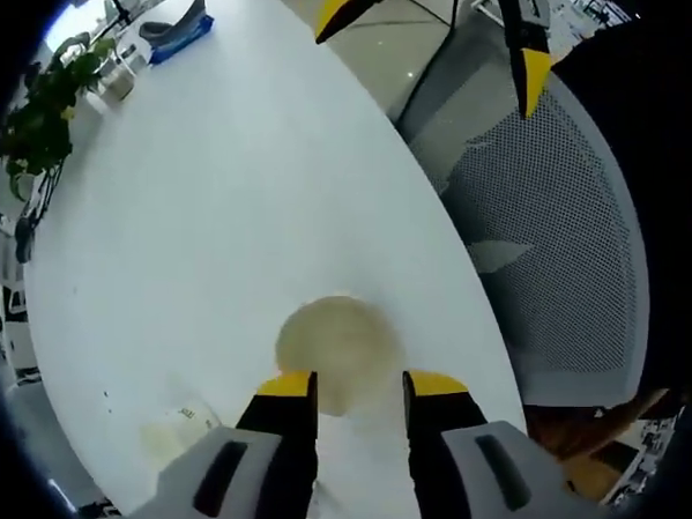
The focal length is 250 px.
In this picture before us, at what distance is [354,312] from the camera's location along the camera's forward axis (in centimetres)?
13.7

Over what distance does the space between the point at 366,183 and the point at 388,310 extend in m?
0.14

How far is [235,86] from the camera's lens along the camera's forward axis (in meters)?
0.27

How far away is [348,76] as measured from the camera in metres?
0.28

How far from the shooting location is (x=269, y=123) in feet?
0.86

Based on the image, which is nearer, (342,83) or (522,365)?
(522,365)

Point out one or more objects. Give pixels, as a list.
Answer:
- grey mesh chair (560, 247)

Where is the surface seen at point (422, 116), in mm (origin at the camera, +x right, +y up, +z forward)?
(87, 167, 240)

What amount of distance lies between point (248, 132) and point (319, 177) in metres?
0.12

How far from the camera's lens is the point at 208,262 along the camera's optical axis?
239 millimetres

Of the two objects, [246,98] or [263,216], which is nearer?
[263,216]

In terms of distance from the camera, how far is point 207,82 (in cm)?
27.5

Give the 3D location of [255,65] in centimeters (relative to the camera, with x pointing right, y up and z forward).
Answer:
(-15.0, 30.8, 27.9)

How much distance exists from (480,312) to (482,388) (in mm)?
96

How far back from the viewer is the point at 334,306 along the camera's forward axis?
137mm

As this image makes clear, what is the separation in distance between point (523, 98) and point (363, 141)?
193 mm

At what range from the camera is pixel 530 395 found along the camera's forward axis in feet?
0.72

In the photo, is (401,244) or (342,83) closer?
(401,244)
